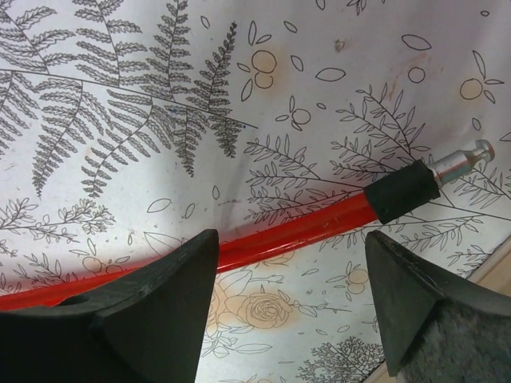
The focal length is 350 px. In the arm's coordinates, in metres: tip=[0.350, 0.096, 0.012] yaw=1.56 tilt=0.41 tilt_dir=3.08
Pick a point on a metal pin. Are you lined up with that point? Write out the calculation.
Metal pin: at (463, 160)
Going straight down, the gripper lands at: (291, 232)
Gap right in the picture ~ 0.070 m
Gap up in the picture ~ 0.033 m
Picture right, in the arm's axes = (cos(yaw), sin(yaw)) = (cos(1.56), sin(1.56)) = (0.011, 1.000)
Picture up, in the arm's axes = (-sin(yaw), cos(yaw)) = (-1.000, 0.011)
Move = gap right * picture right + gap up * picture up = 0.070 * (0.011, 1.000) + 0.033 * (-1.000, 0.011) = (-0.032, 0.070) m
New position = tip + move = (0.350, 0.096) + (-0.032, 0.070) = (0.318, 0.166) m
Distance to move = sqrt((-0.032)**2 + 0.070**2) = 0.077 m
Lined up (within 0.02 m)? 0.077 >= 0.02, so no
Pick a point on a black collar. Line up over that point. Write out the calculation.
Black collar: at (403, 191)
Going straight down, the gripper lands at: (291, 232)
Gap right in the picture ~ 0.044 m
Gap up in the picture ~ 0.022 m
Picture right, in the arm's axes = (cos(yaw), sin(yaw)) = (cos(1.56), sin(1.56)) = (0.011, 1.000)
Picture up, in the arm's axes = (-sin(yaw), cos(yaw)) = (-1.000, 0.011)
Move = gap right * picture right + gap up * picture up = 0.044 * (0.011, 1.000) + 0.022 * (-1.000, 0.011) = (-0.022, 0.044) m
New position = tip + move = (0.350, 0.096) + (-0.022, 0.044) = (0.328, 0.140) m
Distance to move = sqrt((-0.022)**2 + 0.044**2) = 0.049 m
Lined up before moving (within 0.02 m)? 0.049 >= 0.02, so no
